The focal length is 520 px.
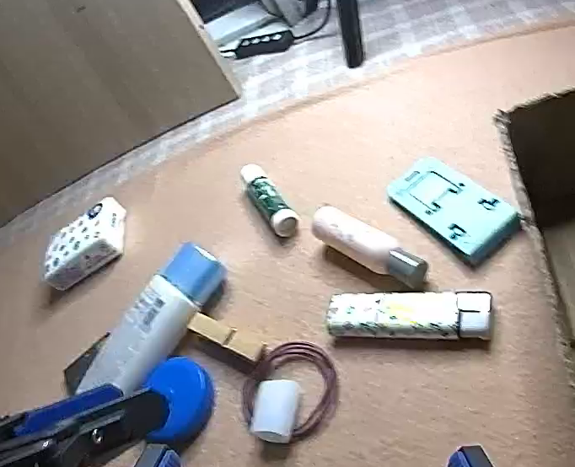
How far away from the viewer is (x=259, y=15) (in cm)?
53.0

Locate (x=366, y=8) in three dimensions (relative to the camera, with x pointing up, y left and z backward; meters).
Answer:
(0.220, -0.072, -0.466)

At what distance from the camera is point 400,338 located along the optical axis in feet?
0.788

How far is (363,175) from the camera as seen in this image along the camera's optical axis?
32.0 cm

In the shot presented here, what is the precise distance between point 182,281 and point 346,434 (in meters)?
0.136

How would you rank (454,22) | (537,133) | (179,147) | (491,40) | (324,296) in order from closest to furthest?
(537,133)
(324,296)
(491,40)
(454,22)
(179,147)

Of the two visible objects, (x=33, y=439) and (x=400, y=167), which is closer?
(x=33, y=439)

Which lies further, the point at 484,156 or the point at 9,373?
the point at 9,373

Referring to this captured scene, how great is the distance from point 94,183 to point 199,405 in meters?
0.329

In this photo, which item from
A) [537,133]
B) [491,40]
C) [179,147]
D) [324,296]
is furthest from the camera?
[179,147]

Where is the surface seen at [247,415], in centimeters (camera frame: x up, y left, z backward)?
(-9.2, 2.1, -25.4)

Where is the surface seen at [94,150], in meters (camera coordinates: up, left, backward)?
(0.091, 0.199, -0.514)

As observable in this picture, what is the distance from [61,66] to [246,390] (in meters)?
0.368

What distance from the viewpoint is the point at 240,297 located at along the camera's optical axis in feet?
1.012

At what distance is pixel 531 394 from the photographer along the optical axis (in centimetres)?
19.3

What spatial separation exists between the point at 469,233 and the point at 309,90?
214mm

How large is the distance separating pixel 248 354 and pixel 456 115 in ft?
0.636

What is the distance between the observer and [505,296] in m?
0.226

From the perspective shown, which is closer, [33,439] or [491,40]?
[33,439]

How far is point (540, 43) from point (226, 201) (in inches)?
9.93

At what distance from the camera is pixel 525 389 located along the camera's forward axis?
0.642 feet

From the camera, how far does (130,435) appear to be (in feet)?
0.630

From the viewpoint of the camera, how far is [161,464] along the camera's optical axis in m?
0.102
